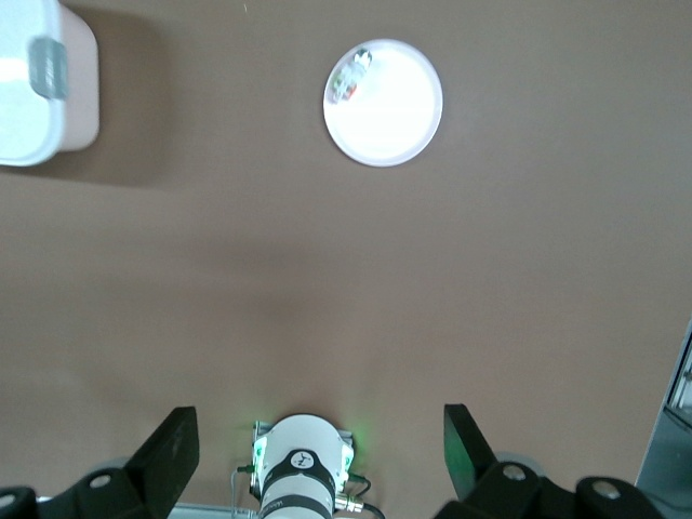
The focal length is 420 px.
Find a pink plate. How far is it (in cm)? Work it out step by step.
Position in the image: (384, 103)
Edges: (383, 39), (383, 167)
Size in the image = 167 − 39 = 128 px
Real size ≈ 19.0 cm
Depth = focal length × real size / size in the image = 420 × 19.0 / 128 = 62.3 cm
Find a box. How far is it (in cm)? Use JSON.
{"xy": [43, 88], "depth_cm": 50.2}
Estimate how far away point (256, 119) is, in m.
0.662
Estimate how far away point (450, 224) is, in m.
0.707
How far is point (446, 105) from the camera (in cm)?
66.3
